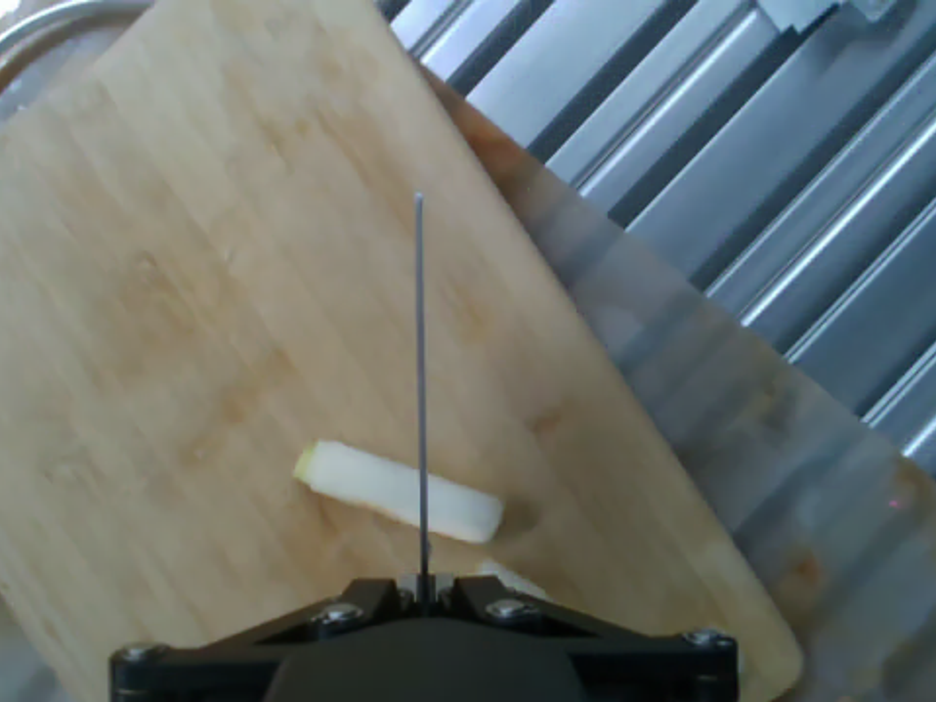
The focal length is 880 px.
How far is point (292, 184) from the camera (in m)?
0.320
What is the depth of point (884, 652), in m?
0.343
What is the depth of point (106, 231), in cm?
32.1
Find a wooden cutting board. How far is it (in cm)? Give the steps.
Position in the image: (112, 302)
Opposite edges: (33, 640), (559, 288)
Size in the image = sqrt((559 - 33)^2 + (640 - 288)^2) = 633 px
Real size: about 23.3 cm
Distance = focal length * real size / size in the image = 880 * 23.3 / 633 = 32.4 cm
